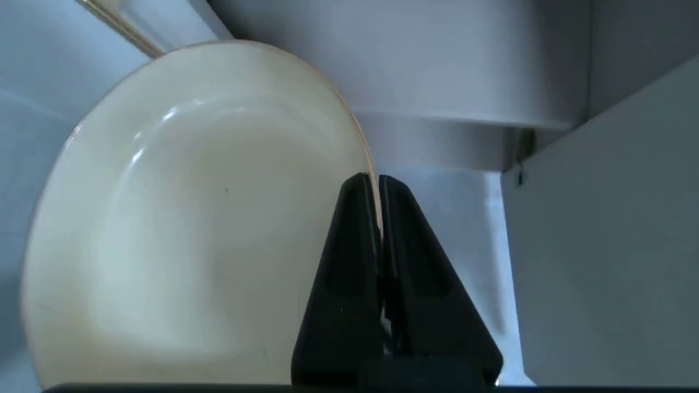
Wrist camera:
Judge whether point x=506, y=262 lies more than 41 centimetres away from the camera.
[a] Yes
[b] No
a
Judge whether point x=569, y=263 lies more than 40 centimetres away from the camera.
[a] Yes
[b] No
a
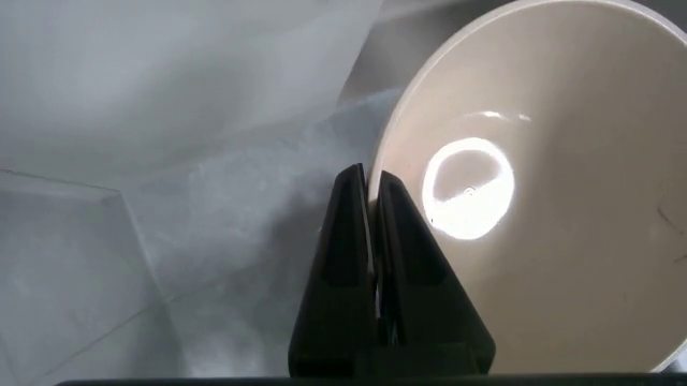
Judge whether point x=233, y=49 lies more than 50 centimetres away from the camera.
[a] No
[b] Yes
a
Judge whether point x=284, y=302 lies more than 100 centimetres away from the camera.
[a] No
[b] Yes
a
